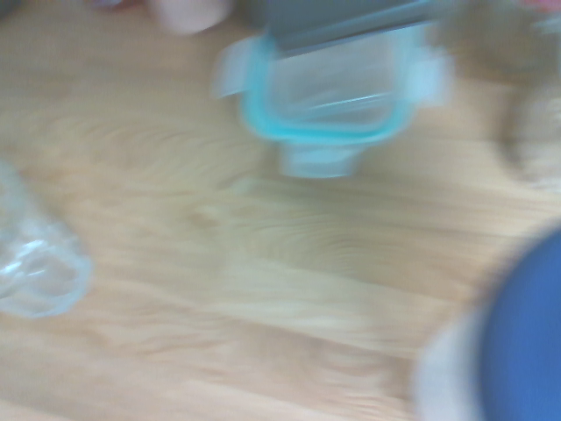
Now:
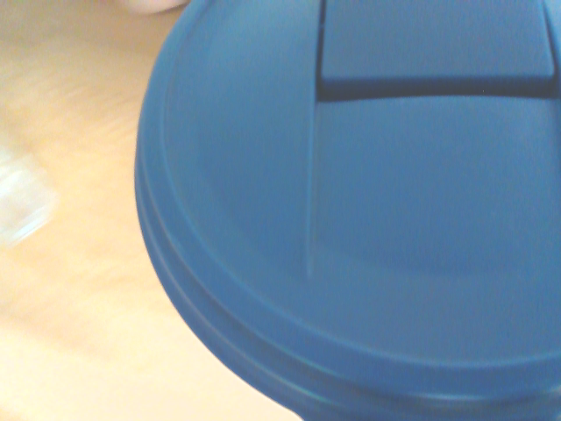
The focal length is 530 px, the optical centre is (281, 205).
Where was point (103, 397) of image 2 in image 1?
out of view
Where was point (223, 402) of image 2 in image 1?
out of view
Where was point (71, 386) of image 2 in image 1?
out of view
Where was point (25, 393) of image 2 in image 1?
out of view
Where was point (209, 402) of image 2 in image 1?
out of view
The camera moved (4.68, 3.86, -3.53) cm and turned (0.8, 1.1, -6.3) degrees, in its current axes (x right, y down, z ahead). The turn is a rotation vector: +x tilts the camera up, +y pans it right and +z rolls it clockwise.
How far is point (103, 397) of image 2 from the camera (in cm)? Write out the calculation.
Match in image 1: out of view, so can't triangulate
Estimated depth: about 40.7 cm
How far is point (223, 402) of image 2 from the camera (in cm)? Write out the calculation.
Match in image 1: out of view, so can't triangulate
Estimated depth: about 40.5 cm
